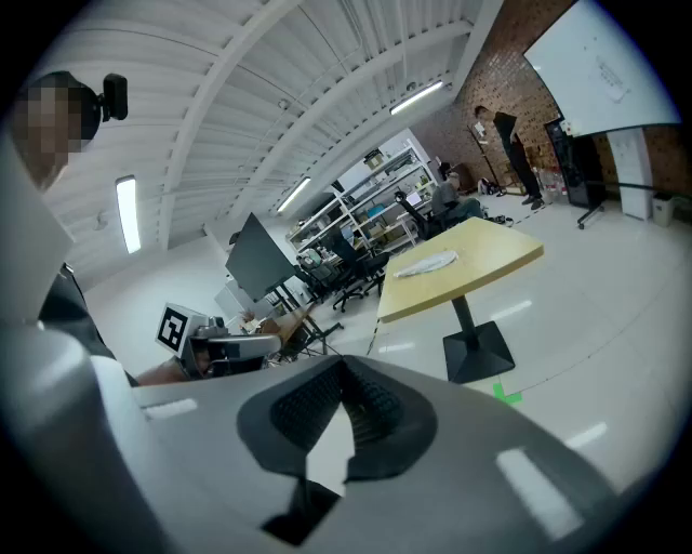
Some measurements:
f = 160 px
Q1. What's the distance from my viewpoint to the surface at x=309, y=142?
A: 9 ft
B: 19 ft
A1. A

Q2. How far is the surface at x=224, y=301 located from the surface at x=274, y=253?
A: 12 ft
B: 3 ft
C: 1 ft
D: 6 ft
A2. D

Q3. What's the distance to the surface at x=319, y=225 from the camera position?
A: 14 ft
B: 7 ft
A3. A

